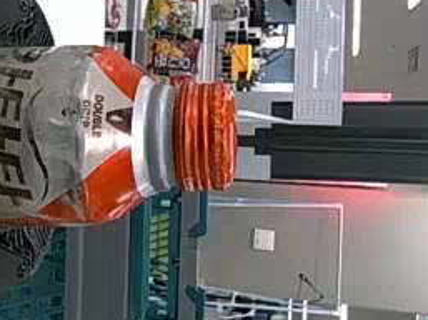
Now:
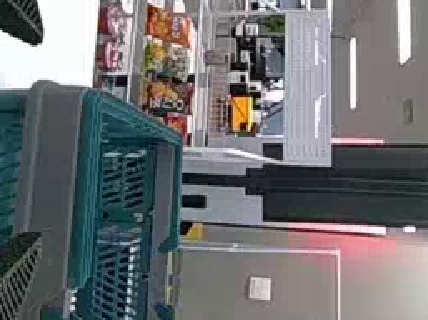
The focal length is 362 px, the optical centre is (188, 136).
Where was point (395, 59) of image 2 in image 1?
[403, 3]
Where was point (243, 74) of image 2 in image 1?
[242, 20]
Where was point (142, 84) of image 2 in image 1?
[146, 42]
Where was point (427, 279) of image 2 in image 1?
[425, 229]
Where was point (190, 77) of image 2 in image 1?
[196, 33]
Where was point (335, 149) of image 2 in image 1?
[345, 107]
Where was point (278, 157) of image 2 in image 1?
[288, 116]
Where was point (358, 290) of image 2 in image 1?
[359, 240]
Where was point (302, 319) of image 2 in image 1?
[305, 268]
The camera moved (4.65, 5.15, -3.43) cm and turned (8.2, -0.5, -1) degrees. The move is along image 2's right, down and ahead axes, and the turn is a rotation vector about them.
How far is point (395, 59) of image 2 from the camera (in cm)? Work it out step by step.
In image 1: (403, 3)
Lens distortion: small
With the camera's turn undone = (403, 3) rotated by (-8.2, 0.5, 1) degrees = (400, 62)
Parallax in x = 400 - 395 = 5 px, too small to triangulate
Estimated depth ~ 411.9 cm
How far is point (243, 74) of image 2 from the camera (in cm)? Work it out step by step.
In image 1: (242, 20)
Lens distortion: small
With the camera's turn undone = (242, 20) rotated by (-8.2, 0.5, 1) degrees = (245, 76)
Parallax in x = 245 - 243 = 2 px, too small to triangulate
Estimated depth ~ 759.7 cm
